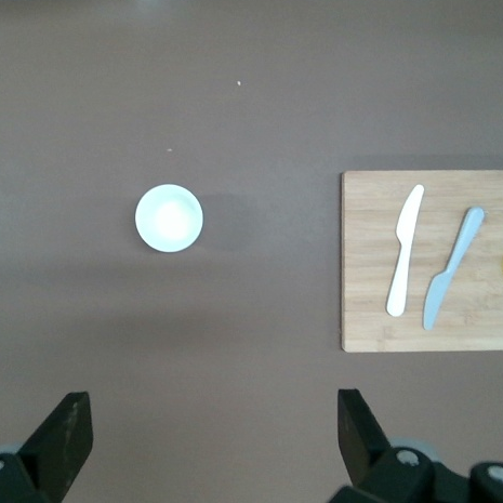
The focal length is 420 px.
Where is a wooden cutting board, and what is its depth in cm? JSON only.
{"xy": [488, 314], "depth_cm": 54.9}
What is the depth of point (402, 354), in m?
0.562
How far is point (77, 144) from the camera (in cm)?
55.2
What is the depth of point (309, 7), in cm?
54.7
